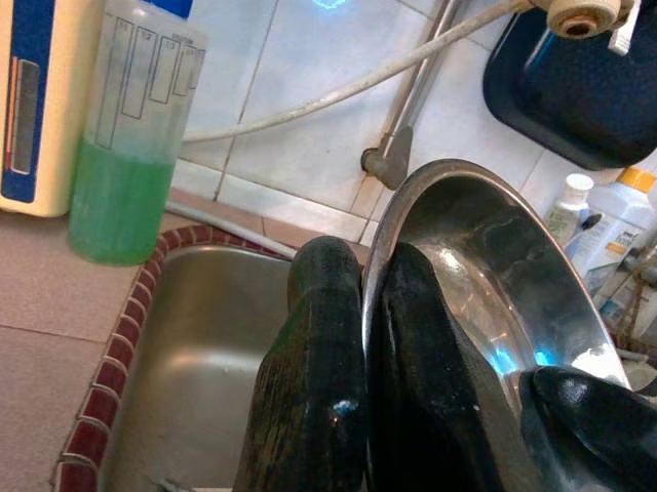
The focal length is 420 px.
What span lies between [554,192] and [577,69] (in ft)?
0.594

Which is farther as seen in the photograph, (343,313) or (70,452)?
(70,452)

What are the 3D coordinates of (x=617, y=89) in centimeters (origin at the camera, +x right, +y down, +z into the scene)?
(33.5, -18.1, 47.3)

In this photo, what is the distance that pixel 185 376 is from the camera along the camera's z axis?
41.3cm

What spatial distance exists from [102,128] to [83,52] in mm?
43

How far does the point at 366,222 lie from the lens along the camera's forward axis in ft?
1.739

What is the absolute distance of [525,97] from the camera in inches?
18.36

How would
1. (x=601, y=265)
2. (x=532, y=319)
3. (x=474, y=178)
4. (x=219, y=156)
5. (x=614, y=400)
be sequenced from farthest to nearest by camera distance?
(x=601, y=265) > (x=219, y=156) > (x=532, y=319) > (x=614, y=400) > (x=474, y=178)

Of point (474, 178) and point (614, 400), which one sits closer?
point (474, 178)

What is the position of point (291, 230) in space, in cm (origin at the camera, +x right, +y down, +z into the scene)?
(-4.5, -1.8, 48.8)

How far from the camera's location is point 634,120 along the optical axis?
0.498 metres

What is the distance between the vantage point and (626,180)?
54.5 cm

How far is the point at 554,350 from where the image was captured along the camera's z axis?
0.200 meters

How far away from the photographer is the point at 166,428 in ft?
1.194

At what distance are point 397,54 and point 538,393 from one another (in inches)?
15.00

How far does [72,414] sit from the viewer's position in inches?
7.29

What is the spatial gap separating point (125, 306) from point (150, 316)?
35mm

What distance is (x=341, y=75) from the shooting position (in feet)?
1.457

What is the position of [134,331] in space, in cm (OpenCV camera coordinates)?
(-11.9, 5.3, 25.3)

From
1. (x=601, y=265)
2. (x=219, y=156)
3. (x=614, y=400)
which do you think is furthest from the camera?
(x=601, y=265)

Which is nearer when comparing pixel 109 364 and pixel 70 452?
pixel 70 452

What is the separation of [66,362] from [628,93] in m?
0.605

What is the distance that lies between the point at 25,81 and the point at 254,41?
0.757 ft
